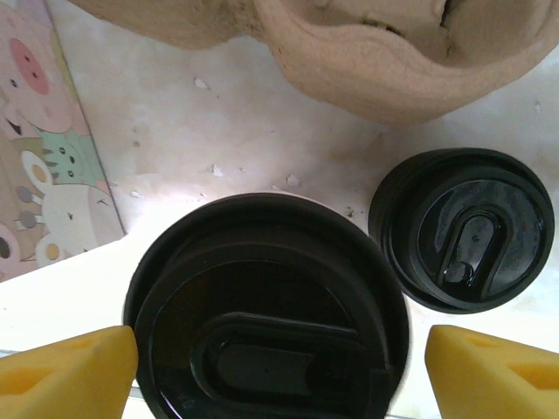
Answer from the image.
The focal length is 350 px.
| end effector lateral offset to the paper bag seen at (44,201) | left 11 centimeters |
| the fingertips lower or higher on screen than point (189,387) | higher |
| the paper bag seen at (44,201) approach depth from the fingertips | 8 centimeters |
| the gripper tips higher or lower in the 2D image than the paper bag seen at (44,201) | lower |
